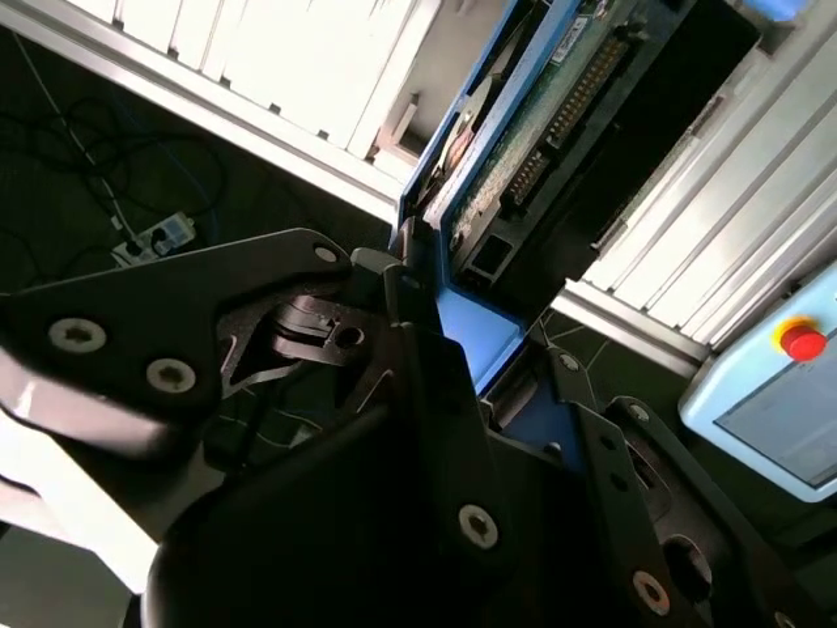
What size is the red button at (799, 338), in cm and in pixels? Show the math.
Real span ~ 3.0 cm
Opposite edges: (790, 328), (817, 356)
Span in pixels = sqrt((817 - 790)**2 + (356 - 328)**2) = 39 px
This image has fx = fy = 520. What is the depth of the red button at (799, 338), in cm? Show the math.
Distance from the camera = focal length * real span / span in pixels = 520 * 3.0 / 39 = 40.0 cm
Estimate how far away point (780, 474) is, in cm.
52.1
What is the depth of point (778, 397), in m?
0.472
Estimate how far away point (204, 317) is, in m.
0.080
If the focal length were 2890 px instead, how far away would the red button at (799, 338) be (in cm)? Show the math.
Distance from the camera = focal length * real span / span in pixels = 2890 * 3.0 / 39 = 222.3 cm
